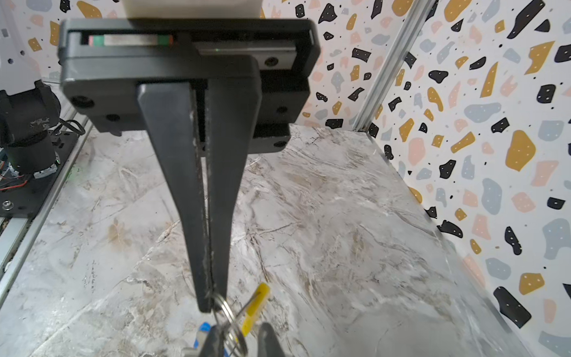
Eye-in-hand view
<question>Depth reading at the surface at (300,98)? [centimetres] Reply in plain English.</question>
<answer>Roughly 13.1 cm.</answer>
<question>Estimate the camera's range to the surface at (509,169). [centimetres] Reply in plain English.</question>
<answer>54.4 cm from the camera.</answer>
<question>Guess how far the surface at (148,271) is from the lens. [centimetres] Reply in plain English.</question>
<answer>Roughly 35.3 cm from the viewpoint.</answer>
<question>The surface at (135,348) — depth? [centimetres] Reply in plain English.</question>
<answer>It's roughly 28.7 cm from the lens.</answer>
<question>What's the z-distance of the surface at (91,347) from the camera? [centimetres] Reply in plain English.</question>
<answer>27.3 cm.</answer>
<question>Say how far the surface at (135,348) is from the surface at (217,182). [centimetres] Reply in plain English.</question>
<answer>Roughly 30.2 cm.</answer>
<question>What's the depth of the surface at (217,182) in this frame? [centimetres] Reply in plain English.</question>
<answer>9.7 cm or so.</answer>
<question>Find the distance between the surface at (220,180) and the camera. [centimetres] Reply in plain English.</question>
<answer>The surface at (220,180) sits about 9.7 cm away.</answer>
